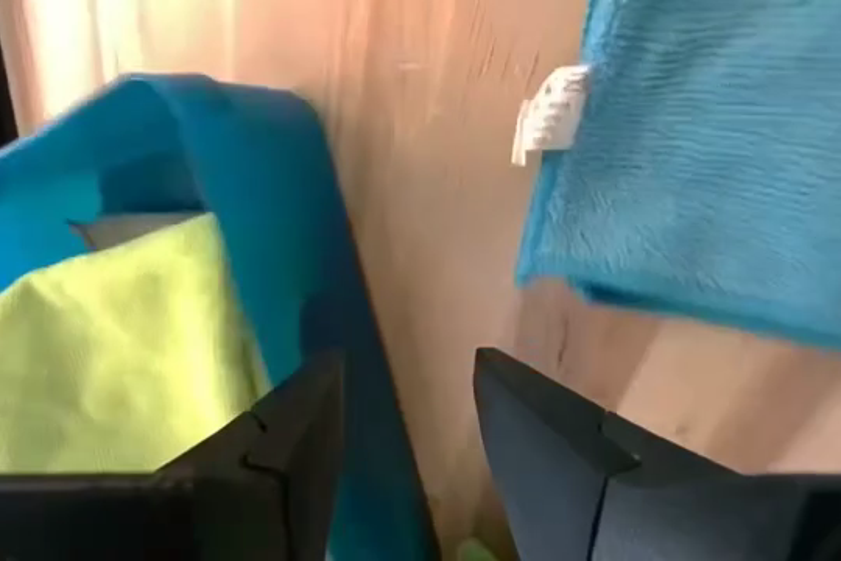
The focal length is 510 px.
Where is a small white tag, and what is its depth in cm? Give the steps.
Pixel: (552, 108)
Opposite edges: (520, 106), (577, 123)
Size in the image = √((577 - 520)² + (123 - 106)²) = 59 px
Physical size ≈ 1.7 cm
Distance = focal length · physical size / size in the image = 510 · 1.7 / 59 = 14.7 cm
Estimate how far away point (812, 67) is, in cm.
11.1
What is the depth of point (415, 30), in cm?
15.6
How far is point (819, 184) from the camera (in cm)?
11.7
